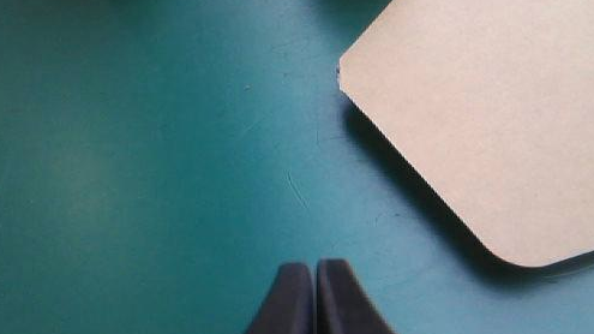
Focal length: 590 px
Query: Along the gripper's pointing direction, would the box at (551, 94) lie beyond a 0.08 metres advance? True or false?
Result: true
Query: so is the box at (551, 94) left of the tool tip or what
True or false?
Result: false
